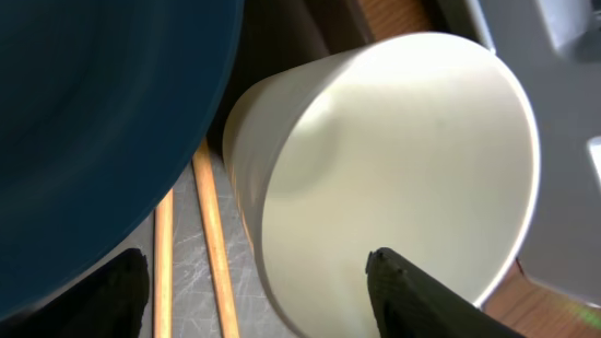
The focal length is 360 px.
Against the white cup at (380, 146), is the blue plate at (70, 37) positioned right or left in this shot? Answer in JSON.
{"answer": "left"}
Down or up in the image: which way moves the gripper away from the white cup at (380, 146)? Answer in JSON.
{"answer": "down"}
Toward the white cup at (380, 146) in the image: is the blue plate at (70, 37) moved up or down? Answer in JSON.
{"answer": "down"}
